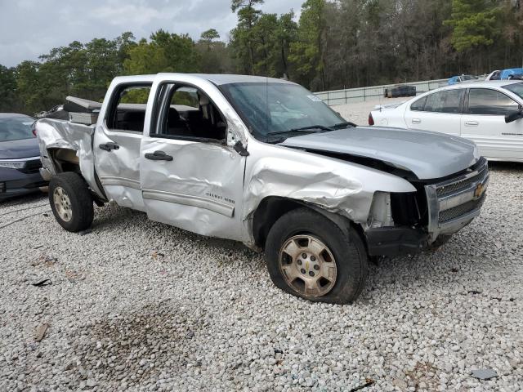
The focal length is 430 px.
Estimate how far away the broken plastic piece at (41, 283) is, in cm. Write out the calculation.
Edges: (32, 285), (50, 280)
Physical span ≈ 18.6 cm
Span in the image = √((50 - 32)² + (285 - 280)²) = 19 px
Distance from the camera = focal length · physical span / span in the image = 430 · 18.6 / 19 = 420.9 cm
